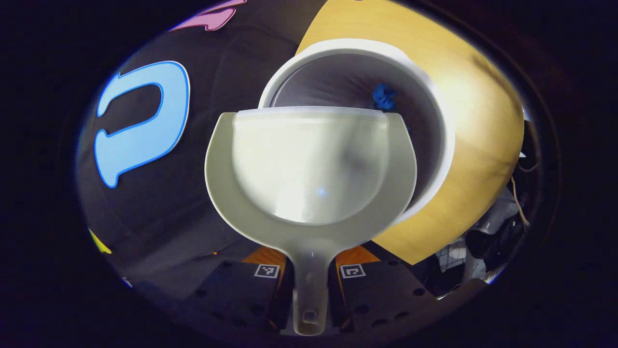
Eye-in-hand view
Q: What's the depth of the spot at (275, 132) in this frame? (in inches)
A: 5.2 in.
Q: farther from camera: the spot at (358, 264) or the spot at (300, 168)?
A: The spot at (300, 168).
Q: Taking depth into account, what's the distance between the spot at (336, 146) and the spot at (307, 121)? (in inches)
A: 1.4 in.
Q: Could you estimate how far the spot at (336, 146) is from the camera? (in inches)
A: 5.2 in.
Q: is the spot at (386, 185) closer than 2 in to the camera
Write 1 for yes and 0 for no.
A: 0
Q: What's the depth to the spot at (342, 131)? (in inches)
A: 5.1 in.
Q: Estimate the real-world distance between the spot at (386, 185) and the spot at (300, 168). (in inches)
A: 3.2 in.
